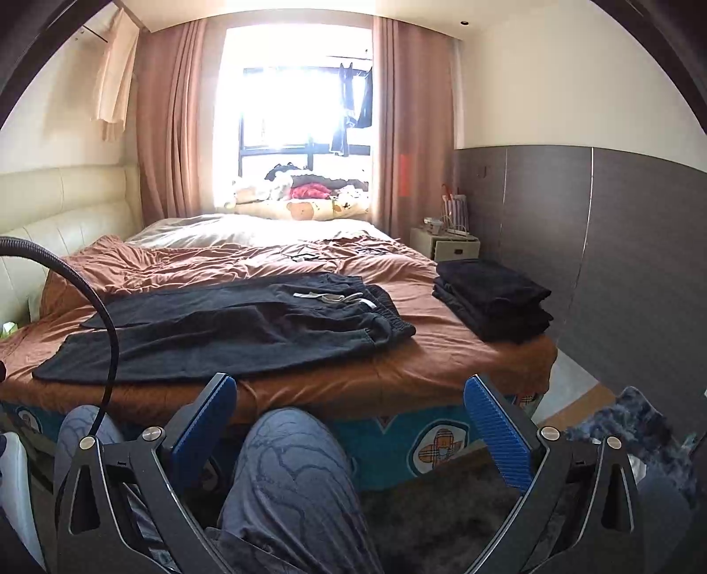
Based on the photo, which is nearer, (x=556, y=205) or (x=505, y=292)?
(x=505, y=292)

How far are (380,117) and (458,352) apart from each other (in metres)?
1.836

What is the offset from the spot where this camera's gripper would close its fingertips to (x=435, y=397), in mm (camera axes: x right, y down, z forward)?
(157, 136, 345)

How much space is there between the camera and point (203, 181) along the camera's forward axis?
5.601 ft

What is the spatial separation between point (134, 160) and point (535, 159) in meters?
2.773

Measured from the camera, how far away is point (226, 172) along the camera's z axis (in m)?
2.012

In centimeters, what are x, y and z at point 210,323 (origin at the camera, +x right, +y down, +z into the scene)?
(-32.2, 4.8, 59.1)

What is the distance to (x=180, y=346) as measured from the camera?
0.529m

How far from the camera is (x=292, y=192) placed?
2001mm

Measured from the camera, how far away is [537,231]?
136.0cm

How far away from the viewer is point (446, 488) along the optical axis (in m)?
0.618

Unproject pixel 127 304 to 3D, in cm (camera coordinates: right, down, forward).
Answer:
(-73.8, 0.7, 71.4)

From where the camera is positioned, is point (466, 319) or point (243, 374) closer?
point (243, 374)

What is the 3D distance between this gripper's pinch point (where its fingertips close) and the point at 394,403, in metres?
0.376

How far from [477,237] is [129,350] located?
84.25 inches

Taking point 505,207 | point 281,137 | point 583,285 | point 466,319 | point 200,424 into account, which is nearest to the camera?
point 200,424

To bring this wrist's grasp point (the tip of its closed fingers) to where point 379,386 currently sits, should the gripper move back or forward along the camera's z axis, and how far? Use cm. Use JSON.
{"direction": "forward", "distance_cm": 33.5}

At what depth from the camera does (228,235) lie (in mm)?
1283

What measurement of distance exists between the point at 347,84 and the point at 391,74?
517 mm

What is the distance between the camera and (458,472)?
661 millimetres

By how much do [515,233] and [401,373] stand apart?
155.9cm

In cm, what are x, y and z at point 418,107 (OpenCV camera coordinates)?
(52.9, -149.5, 169.9)

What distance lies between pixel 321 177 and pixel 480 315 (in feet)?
6.156

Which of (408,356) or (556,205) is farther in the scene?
(556,205)

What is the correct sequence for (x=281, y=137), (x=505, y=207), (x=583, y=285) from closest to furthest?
(x=583, y=285)
(x=505, y=207)
(x=281, y=137)

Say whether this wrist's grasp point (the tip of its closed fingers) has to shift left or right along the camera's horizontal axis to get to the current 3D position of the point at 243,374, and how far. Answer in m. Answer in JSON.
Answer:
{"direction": "left", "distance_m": 0.183}

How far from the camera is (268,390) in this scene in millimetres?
434
